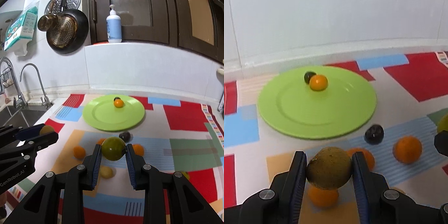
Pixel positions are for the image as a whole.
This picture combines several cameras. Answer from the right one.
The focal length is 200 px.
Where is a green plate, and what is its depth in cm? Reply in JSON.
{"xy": [298, 110], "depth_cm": 35.4}
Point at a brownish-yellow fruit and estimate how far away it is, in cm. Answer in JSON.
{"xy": [329, 168], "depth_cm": 10.5}
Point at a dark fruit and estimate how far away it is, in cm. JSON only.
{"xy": [309, 76], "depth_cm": 40.5}
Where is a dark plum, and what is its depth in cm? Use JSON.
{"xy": [374, 133], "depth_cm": 28.5}
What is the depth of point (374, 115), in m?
0.353
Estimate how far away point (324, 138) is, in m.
0.308
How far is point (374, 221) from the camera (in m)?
0.067
